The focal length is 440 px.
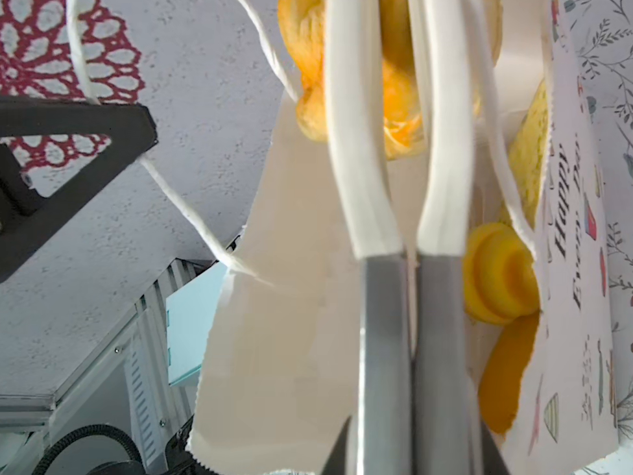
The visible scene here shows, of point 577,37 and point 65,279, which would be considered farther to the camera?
point 65,279

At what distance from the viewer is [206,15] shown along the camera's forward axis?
488mm

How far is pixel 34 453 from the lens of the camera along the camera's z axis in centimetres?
76.8

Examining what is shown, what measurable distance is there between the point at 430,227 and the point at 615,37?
0.44 meters

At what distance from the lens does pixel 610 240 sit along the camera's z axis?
12.72 inches

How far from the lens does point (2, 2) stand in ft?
1.41

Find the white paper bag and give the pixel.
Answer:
(270, 342)

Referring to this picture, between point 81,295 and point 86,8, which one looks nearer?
point 86,8

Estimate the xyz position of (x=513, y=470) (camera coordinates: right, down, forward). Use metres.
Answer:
(0.060, 0.066, 0.128)

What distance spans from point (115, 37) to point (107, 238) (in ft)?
0.82

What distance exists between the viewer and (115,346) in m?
0.72

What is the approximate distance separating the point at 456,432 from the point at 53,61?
0.53 metres

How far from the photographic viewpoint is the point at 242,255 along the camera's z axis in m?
0.20

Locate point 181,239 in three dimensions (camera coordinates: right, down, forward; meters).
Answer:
(-0.180, -0.002, 0.682)

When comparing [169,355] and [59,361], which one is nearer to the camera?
[169,355]

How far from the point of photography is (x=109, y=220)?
61.7cm

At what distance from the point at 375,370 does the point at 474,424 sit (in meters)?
0.02

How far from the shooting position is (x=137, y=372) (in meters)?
0.67
